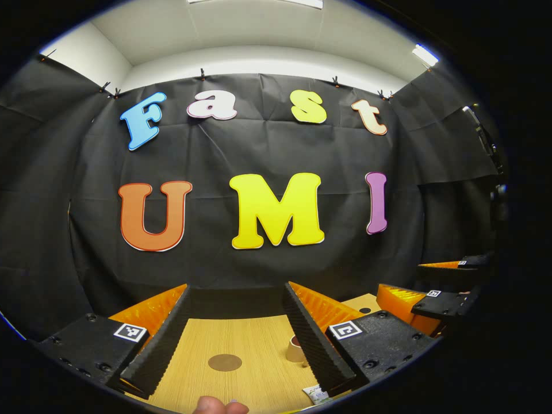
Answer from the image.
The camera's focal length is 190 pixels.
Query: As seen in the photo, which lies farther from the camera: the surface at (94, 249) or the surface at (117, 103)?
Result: the surface at (117, 103)
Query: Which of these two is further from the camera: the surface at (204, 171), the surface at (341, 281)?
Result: the surface at (341, 281)
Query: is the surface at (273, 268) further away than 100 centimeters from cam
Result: no
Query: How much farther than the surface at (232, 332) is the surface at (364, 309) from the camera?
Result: approximately 11.8 centimeters
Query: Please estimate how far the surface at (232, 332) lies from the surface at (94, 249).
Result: approximately 64.4 centimeters
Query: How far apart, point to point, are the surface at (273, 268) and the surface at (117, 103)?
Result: approximately 112.3 centimeters
